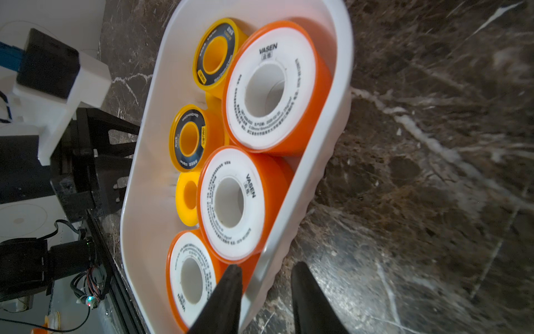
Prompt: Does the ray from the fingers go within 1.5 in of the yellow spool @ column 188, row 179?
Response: no

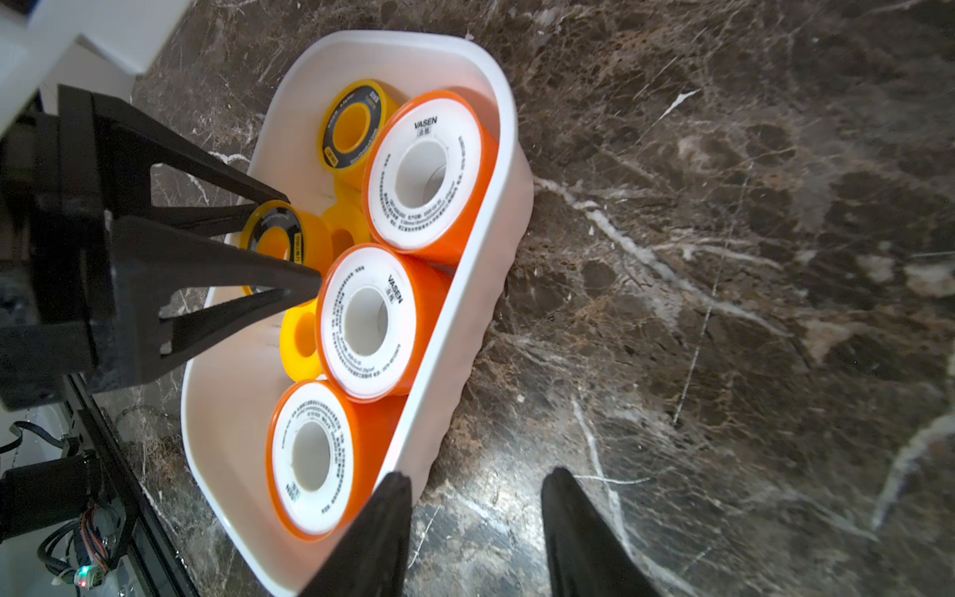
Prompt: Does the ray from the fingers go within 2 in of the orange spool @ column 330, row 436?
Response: no

